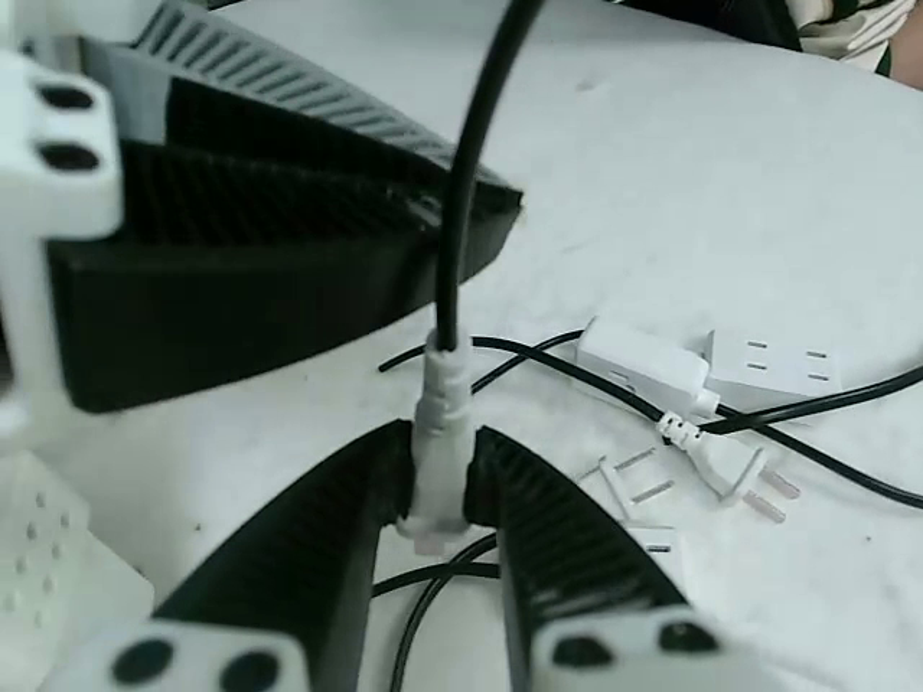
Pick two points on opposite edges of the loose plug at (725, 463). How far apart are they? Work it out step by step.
True span ≈ 2.2 cm
Edges: (715, 491), (735, 440)
Span in pixels = sqrt((735 - 715)^2 + (491 - 440)^2) = 55 px
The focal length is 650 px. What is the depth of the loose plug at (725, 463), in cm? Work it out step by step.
Distance from the camera = focal length * true span / span in pixels = 650 * 2.2 / 55 = 26.0 cm
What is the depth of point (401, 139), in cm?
10.4
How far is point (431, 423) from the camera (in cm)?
11.7
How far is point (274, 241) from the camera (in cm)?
8.0
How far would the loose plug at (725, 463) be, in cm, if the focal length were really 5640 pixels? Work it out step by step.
Distance from the camera = focal length * true span / span in pixels = 5640 * 2.2 / 55 = 225.6 cm
